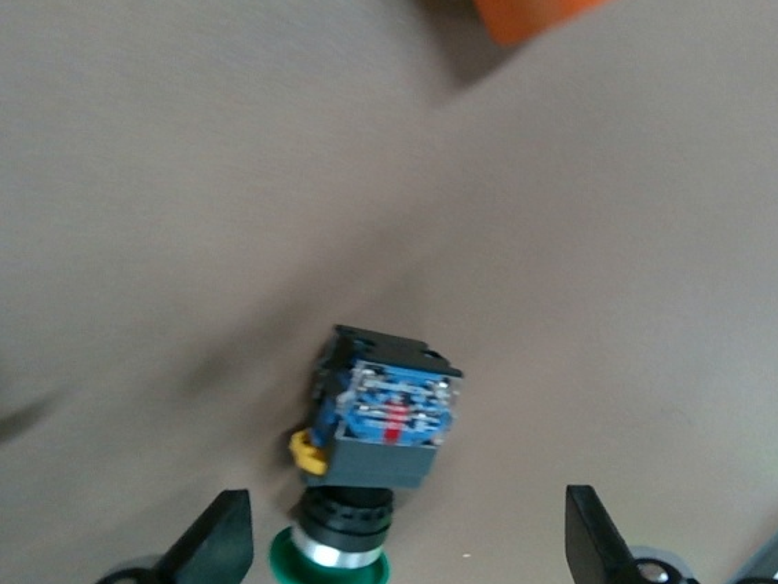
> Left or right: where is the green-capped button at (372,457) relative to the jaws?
left
